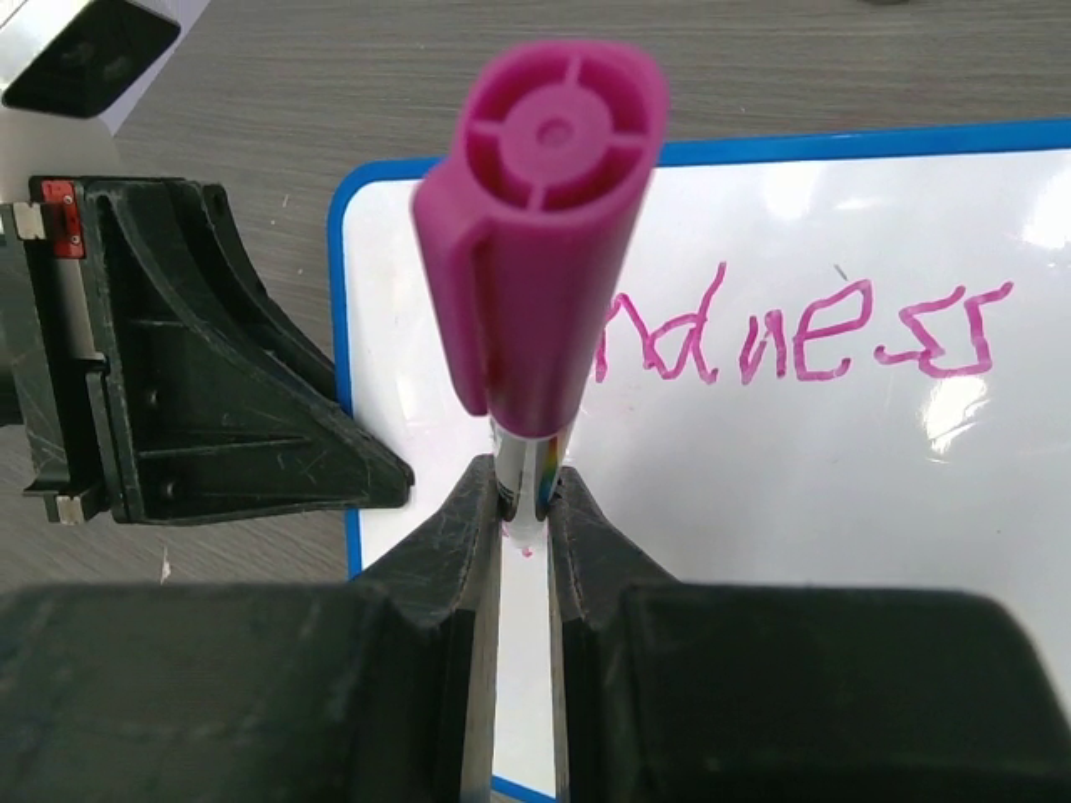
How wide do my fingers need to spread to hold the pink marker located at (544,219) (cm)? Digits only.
1.6
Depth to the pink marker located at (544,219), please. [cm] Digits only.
4.5
